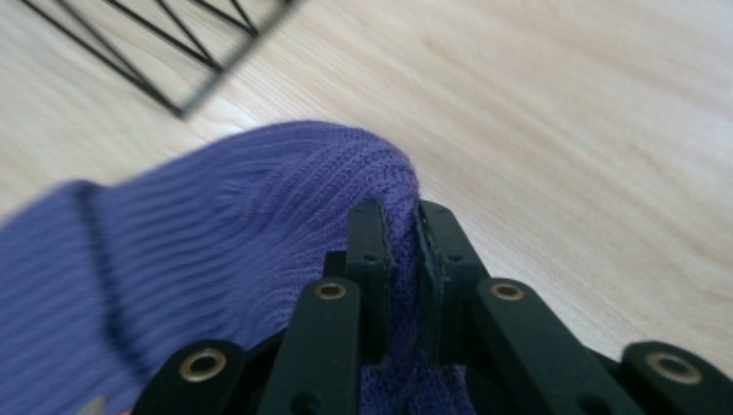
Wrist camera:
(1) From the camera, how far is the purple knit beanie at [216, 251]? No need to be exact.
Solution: Approximately 17 centimeters
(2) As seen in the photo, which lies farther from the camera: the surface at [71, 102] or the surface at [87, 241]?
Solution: The surface at [71, 102]
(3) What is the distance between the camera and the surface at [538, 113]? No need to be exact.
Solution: Approximately 19 centimeters
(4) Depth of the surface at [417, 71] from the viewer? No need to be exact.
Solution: Approximately 20 centimeters
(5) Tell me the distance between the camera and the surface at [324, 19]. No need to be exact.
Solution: Approximately 22 centimeters
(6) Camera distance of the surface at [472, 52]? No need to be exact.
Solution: Approximately 20 centimeters
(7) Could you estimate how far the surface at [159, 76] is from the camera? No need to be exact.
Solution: Approximately 21 centimeters
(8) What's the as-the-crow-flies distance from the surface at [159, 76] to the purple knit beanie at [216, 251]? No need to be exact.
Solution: Approximately 12 centimeters
